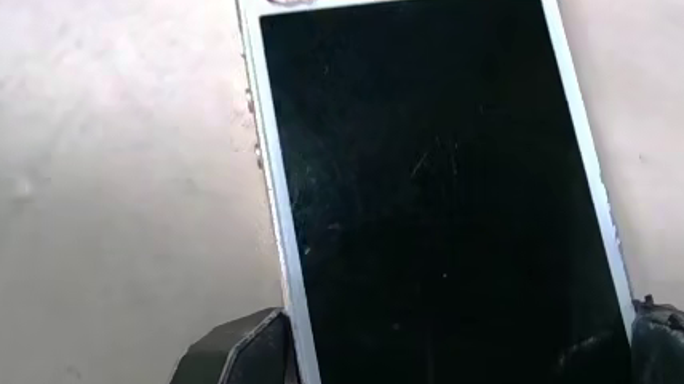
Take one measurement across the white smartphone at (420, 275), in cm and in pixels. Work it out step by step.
Real span ≈ 5.4 cm
Edges: (286, 302), (616, 238)
Span in the image = √((616 - 286)² + (302 - 238)²) = 336 px
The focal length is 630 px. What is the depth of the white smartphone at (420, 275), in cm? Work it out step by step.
Distance = focal length · real span / span in the image = 630 · 5.4 / 336 = 10.1 cm
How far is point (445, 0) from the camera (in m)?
0.109
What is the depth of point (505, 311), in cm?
9.9
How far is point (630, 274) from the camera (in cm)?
10.8
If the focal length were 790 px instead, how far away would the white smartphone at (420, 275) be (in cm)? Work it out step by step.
Distance = focal length · real span / span in the image = 790 · 5.4 / 336 = 12.7 cm
